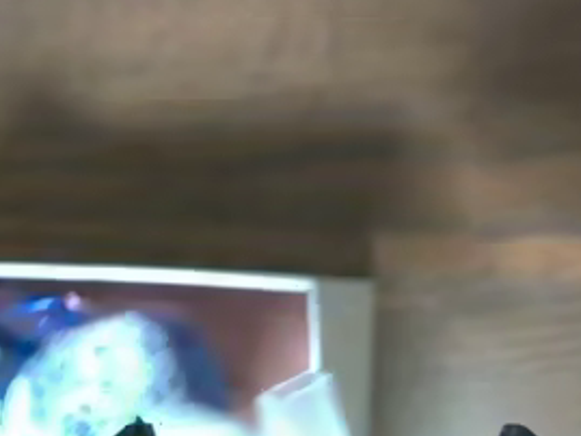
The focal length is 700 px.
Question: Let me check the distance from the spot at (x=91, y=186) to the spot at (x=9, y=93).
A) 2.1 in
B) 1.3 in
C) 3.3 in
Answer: A

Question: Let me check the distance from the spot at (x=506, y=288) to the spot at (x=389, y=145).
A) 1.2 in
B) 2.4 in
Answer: B

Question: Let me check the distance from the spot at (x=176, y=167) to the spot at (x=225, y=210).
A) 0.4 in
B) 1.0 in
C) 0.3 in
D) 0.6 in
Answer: B

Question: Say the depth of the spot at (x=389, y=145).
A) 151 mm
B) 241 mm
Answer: B

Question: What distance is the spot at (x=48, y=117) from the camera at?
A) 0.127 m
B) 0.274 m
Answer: B

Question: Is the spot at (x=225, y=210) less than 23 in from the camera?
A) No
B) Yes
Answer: B

